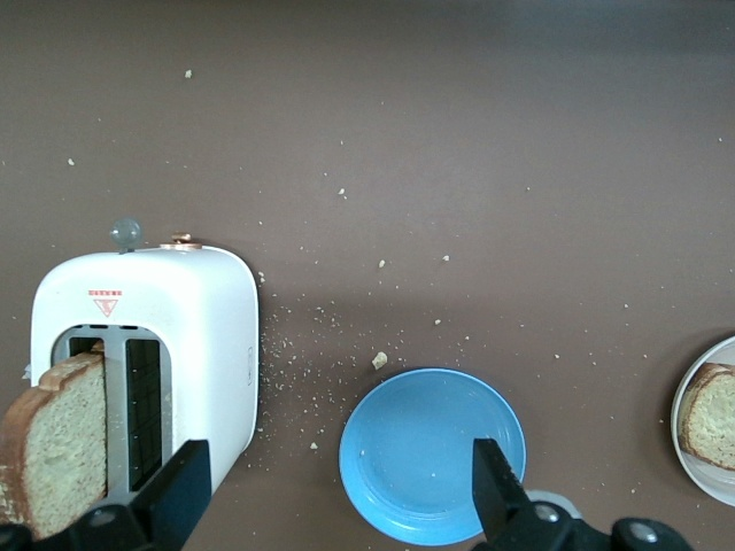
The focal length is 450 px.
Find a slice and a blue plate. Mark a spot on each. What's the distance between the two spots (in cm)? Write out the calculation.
Slice: at (708, 402), depth ≈ 45.6 cm
Blue plate: at (409, 435), depth ≈ 48.4 cm
Difference in the image plane ≈ 31.0 cm
Depth difference = 48.4 - 45.6 = 2.8 cm
Distance = √(difference in the image plane² + depth difference²) = √(31.0² + 2.8²) = 31.1 cm
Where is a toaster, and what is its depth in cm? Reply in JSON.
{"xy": [172, 309], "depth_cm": 31.7}
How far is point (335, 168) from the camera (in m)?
0.46
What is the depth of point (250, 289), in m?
0.44
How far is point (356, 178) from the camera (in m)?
0.46
